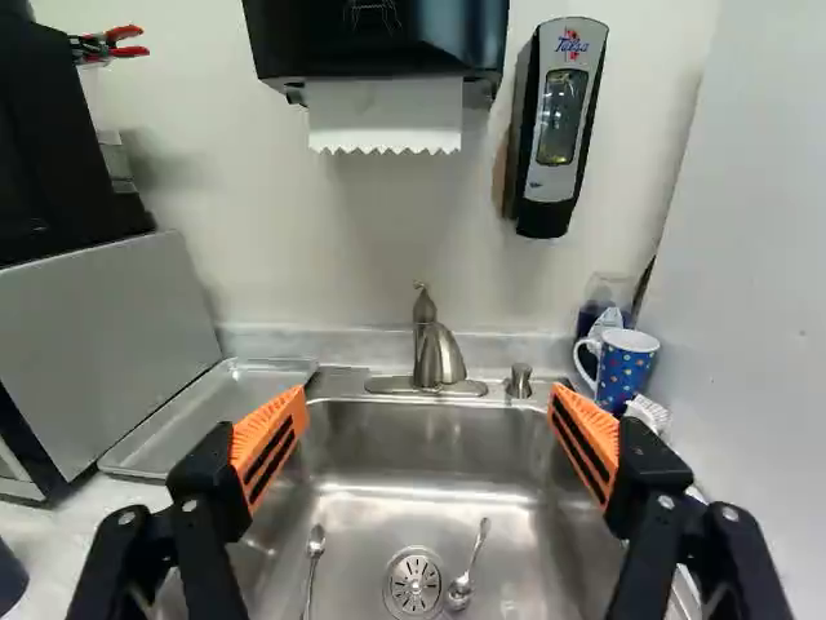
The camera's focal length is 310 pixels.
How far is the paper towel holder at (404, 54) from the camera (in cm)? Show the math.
Actual size ≈ 28.7 cm
Edges: (253, 54), (503, 54)
Apparent size = 503 − 253 = 250 px
Distance = focal length × actual size ÷ apparent size = 310 × 28.7 ÷ 250 = 35.6 cm
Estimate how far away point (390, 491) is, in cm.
64.7
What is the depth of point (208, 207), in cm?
63.6
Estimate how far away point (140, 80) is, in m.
0.541
